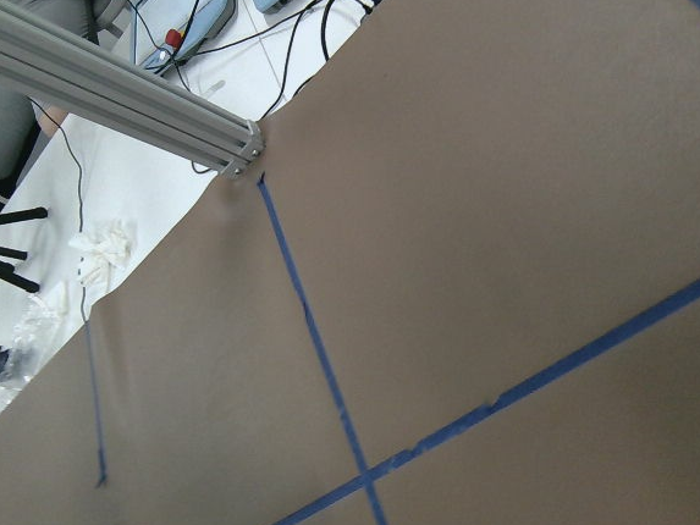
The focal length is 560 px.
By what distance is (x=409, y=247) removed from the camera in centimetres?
49.5

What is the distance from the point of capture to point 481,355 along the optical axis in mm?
432

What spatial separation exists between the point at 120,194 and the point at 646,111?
37.60 inches

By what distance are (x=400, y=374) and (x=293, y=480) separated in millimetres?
154

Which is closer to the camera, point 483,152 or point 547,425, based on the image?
point 547,425

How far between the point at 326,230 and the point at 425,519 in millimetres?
277

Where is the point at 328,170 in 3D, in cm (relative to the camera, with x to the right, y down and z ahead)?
(-2.3, -9.5, 57.9)

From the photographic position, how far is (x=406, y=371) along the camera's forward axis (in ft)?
1.549

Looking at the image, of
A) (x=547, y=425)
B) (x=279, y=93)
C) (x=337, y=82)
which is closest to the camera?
(x=547, y=425)

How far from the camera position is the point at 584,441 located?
0.373 metres

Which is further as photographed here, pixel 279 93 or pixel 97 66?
pixel 279 93

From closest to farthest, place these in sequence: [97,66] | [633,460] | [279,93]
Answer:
[633,460], [97,66], [279,93]

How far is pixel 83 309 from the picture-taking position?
107.6cm

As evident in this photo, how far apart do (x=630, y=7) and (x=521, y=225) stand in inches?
6.85

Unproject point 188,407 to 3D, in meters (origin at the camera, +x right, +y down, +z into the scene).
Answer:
(-0.186, 0.167, 0.650)

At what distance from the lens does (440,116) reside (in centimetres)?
50.2

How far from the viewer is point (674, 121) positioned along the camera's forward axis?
1.237 ft

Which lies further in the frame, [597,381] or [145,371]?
[145,371]

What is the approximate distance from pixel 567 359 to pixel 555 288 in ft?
0.167

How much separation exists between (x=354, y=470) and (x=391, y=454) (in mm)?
41

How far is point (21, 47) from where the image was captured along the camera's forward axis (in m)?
0.462

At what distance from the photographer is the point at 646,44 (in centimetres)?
39.9

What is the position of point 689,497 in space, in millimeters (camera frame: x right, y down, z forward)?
(199, 138, 330)
